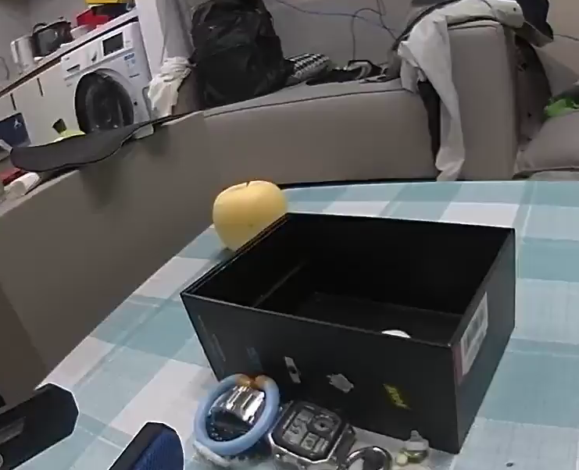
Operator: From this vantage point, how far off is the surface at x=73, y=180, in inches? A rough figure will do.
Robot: around 19 inches
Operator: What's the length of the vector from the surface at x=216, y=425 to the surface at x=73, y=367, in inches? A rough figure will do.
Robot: around 8 inches
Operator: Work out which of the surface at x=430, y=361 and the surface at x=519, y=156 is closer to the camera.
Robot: the surface at x=430, y=361
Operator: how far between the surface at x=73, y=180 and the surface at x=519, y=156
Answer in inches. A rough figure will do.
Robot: around 53 inches
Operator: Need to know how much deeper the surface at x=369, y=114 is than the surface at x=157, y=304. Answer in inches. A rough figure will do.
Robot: around 39 inches
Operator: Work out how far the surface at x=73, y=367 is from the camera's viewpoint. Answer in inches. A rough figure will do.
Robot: around 15 inches
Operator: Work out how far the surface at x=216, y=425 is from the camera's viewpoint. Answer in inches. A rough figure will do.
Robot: around 10 inches
